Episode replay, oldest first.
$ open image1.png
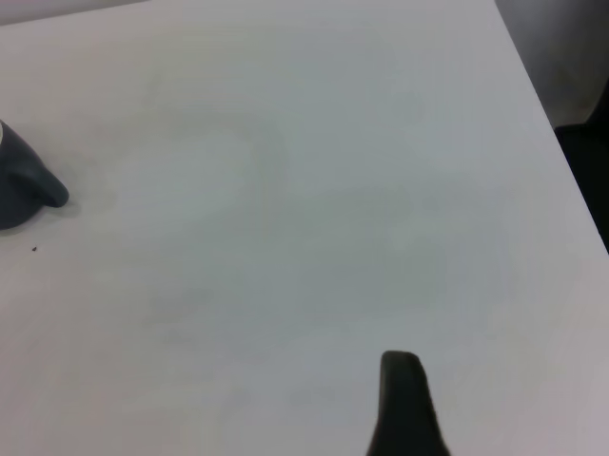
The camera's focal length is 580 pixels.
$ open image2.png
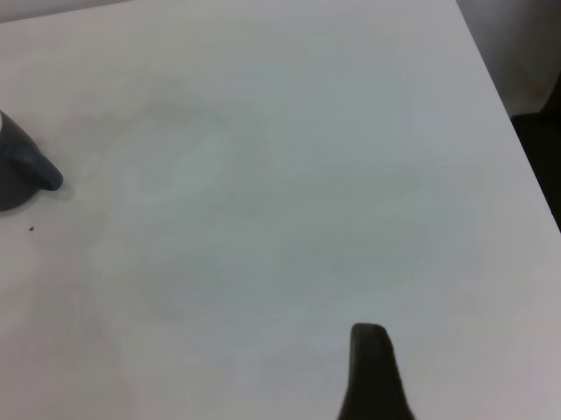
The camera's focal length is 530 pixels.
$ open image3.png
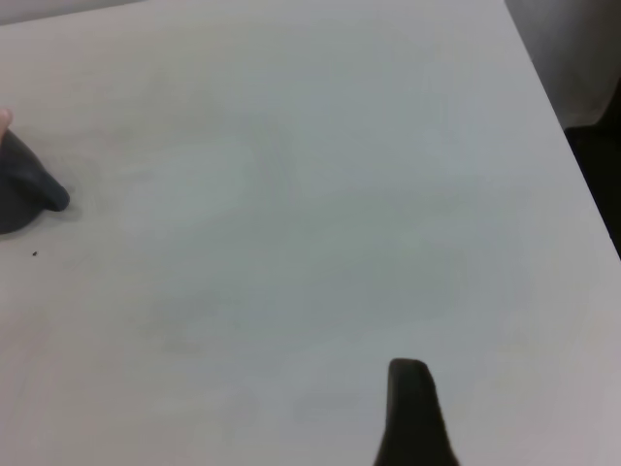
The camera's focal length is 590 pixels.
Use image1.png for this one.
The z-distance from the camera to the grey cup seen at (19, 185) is 21 in.
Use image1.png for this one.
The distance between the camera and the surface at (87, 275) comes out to 21 in.
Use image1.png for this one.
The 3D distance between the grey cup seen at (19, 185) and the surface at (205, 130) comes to 7 in.
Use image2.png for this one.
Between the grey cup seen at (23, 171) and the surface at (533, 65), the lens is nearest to the grey cup seen at (23, 171).
